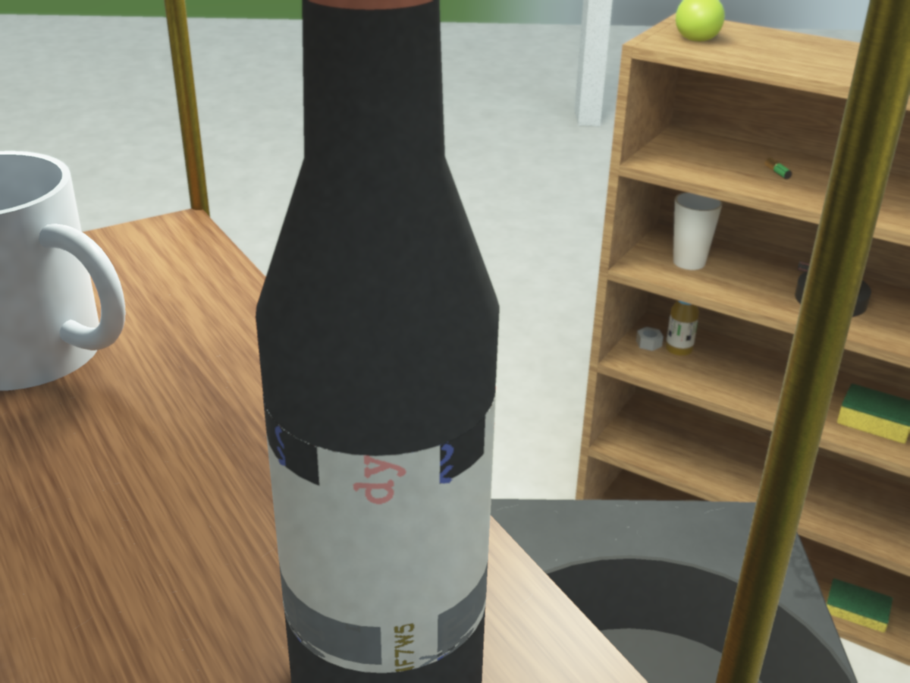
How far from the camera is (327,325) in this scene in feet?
0.757

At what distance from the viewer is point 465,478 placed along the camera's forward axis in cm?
26.0

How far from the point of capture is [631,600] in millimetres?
700

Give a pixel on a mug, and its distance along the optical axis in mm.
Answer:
[49,276], 447 mm

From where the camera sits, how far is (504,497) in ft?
6.502

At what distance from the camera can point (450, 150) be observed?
3.450 meters

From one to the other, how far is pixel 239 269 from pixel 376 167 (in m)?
0.353

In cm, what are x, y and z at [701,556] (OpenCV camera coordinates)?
(18.2, 15.8, 76.6)

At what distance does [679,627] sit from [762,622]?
17.59 inches

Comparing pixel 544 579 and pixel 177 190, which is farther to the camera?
pixel 177 190

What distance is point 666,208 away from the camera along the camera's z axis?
68.69 inches

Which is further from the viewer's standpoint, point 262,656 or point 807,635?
point 807,635

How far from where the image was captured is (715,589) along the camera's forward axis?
0.688m

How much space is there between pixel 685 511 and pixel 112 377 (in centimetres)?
48.8

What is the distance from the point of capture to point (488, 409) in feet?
0.852

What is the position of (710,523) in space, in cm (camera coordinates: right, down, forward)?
(19.6, 13.9, 79.6)

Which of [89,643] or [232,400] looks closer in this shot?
[89,643]
